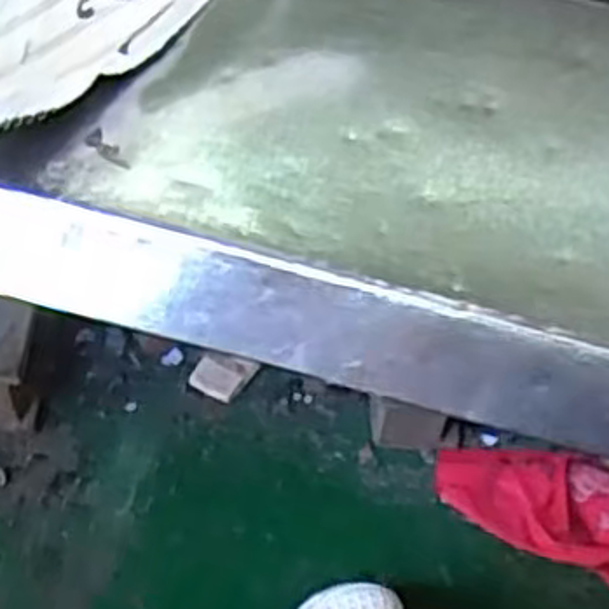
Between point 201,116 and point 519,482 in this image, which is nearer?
point 201,116

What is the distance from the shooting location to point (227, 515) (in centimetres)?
117.7

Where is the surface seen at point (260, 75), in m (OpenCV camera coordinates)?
(-0.022, -0.113, 0.549)

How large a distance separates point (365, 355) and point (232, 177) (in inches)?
4.11

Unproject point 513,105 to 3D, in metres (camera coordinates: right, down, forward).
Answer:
(0.099, -0.094, 0.539)

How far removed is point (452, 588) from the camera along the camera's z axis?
1.141 meters

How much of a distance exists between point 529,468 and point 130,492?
442mm

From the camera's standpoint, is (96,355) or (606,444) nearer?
(606,444)

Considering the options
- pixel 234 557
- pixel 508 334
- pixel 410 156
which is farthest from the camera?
pixel 234 557

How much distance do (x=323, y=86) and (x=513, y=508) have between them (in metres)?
0.760

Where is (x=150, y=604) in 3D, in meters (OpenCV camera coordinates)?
(-0.159, 0.313, 1.105)

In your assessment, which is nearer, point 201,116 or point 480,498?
point 201,116

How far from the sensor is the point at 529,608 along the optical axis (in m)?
1.133

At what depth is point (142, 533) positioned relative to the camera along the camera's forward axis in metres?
1.158

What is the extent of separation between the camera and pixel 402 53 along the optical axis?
21.96 inches

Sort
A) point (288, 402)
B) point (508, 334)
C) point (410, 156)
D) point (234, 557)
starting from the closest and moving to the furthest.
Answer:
point (508, 334) → point (410, 156) → point (234, 557) → point (288, 402)

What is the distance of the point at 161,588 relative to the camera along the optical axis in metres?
1.119

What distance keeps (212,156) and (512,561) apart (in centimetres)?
78.1

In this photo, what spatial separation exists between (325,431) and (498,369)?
789mm

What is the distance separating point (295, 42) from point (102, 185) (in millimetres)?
134

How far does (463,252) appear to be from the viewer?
485 mm

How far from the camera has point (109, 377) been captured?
50.11 inches

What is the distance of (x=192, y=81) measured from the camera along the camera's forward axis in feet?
1.806
